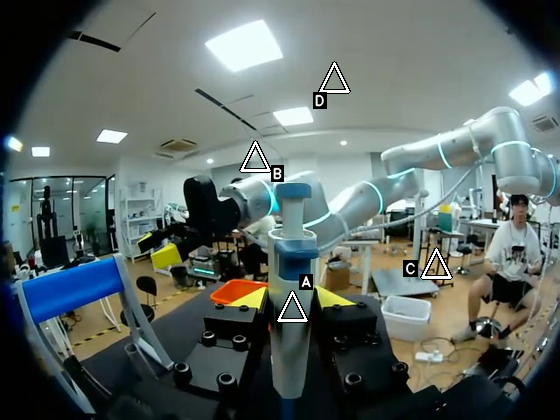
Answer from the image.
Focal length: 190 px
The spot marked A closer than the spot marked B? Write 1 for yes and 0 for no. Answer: 1
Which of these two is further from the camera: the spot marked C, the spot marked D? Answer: The more distant is the spot marked C.
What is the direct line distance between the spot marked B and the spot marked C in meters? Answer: About 5.10 m.
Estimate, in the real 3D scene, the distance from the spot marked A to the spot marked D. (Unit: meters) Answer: Just about 2.50 m.
